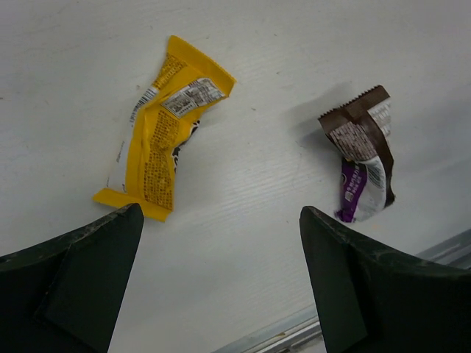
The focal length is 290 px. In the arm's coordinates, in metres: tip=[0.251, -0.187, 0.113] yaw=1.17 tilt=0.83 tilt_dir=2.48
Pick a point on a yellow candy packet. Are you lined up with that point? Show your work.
Yellow candy packet: pixel (190, 84)
Where the gripper would land if it went straight down: (193, 188)
Offset right in the image: about -0.006 m
Offset up in the image: about 0.078 m
Image right, in the arm's axes = (cos(yaw), sin(yaw)) = (cos(1.17), sin(1.17)) = (0.390, 0.921)
Image up, in the arm's axes = (-sin(yaw), cos(yaw)) = (-0.921, 0.390)
Move = offset right * image right + offset up * image up = -0.006 * (0.390, 0.921) + 0.078 * (-0.921, 0.390) = (-0.074, 0.025) m
New position = tip + move = (0.251, -0.187) + (-0.074, 0.025) = (0.177, -0.162) m
Distance to move = sqrt((-0.074)^2 + 0.025^2) = 0.078 m
Lined up (within 0.02 m)? 0.078 >= 0.02, so no
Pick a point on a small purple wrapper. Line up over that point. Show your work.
Small purple wrapper: pixel (354, 172)
Where the gripper would land if it went straight down: (193, 188)
Offset right in the image: about 0.145 m
Offset up in the image: about 0.012 m
Image right, in the arm's axes = (cos(yaw), sin(yaw)) = (cos(1.17), sin(1.17)) = (0.390, 0.921)
Image up, in the arm's axes = (-sin(yaw), cos(yaw)) = (-0.921, 0.390)
Move = offset right * image right + offset up * image up = 0.145 * (0.390, 0.921) + 0.012 * (-0.921, 0.390) = (0.045, 0.138) m
New position = tip + move = (0.251, -0.187) + (0.045, 0.138) = (0.296, -0.049) m
Distance to move = sqrt(0.045^2 + 0.138^2) = 0.145 m
Lined up to begin with (within 0.02 m)? 0.145 >= 0.02, so no
